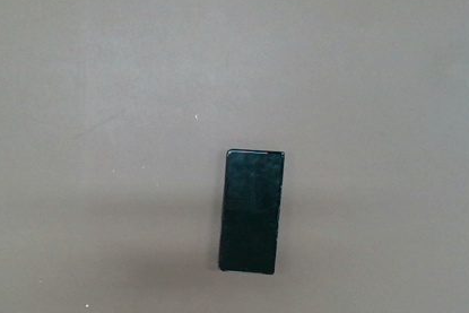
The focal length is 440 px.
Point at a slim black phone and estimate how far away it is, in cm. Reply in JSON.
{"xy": [254, 172], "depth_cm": 54.9}
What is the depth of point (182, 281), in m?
0.574
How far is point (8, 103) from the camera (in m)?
0.544
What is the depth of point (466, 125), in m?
0.543
